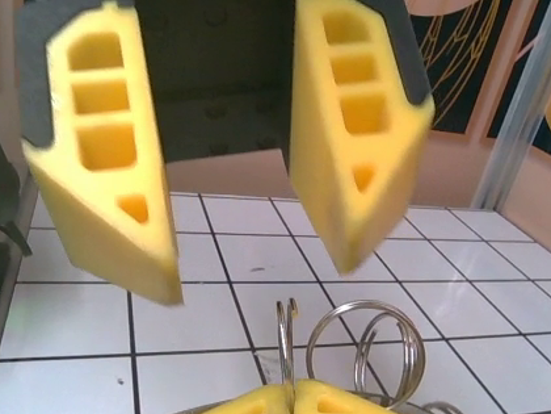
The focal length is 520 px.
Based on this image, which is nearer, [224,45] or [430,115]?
[430,115]

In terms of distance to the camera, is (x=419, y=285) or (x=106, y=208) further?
(x=419, y=285)

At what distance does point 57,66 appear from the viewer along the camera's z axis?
109 mm

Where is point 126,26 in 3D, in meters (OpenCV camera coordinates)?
(-0.033, -0.040, 0.115)

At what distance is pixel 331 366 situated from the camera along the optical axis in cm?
44.3

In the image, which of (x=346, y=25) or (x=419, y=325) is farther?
(x=419, y=325)

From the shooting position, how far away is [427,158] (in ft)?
2.811

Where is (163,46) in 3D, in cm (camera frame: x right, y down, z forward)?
(-3.1, -4.5, 14.6)

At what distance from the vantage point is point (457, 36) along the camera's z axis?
77.4 centimetres

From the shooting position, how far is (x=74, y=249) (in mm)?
110

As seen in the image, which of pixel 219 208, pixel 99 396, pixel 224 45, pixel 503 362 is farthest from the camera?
pixel 219 208

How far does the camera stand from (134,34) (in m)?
0.114

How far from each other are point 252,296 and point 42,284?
0.195 metres

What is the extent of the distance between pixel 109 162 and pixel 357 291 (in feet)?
1.566

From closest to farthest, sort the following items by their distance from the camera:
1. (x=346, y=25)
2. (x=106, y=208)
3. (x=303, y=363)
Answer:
(x=106, y=208) < (x=346, y=25) < (x=303, y=363)

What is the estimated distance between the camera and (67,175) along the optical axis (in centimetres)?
9.8

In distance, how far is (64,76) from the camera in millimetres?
108

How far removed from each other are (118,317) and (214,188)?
0.324m

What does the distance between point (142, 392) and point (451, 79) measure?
656 millimetres

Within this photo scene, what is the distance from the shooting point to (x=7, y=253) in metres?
0.489

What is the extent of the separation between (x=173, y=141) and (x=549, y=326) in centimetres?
54.9

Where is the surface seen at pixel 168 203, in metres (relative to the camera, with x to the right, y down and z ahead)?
(-0.022, -0.001, 0.105)

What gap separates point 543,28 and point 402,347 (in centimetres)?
59.2
